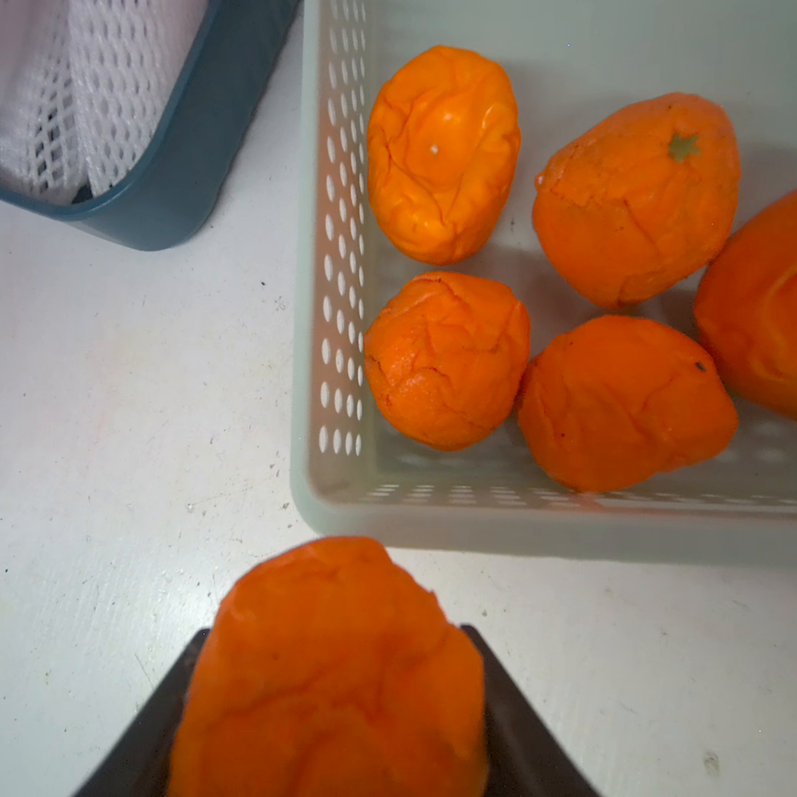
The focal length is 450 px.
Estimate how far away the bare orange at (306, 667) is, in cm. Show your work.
Real span ≈ 4.3 cm
Opposite edges: (196, 667), (483, 667)
Span in pixels = 483 - 196 = 287 px
Depth = focal length × real span / span in pixels = 450 × 4.3 / 287 = 6.7 cm
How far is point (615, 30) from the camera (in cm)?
21.7
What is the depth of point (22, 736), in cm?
25.2
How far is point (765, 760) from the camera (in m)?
0.17
